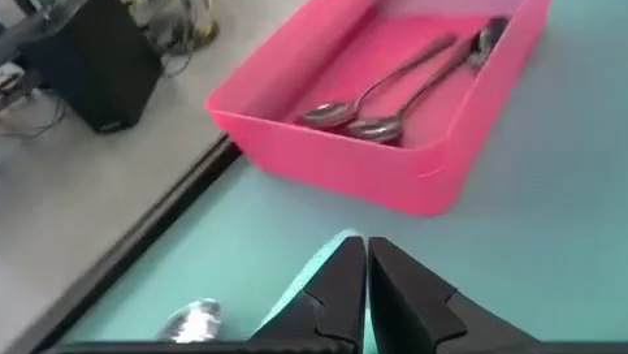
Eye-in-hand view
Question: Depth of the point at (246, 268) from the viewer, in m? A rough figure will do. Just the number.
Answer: 0.29

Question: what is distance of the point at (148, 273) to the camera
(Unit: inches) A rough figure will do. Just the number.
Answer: 13

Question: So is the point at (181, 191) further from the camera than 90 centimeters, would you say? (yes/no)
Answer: no

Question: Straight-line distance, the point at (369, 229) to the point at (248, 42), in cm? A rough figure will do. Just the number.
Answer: 250

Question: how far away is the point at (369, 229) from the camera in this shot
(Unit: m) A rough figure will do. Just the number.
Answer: 0.27

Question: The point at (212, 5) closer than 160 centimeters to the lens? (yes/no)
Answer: no

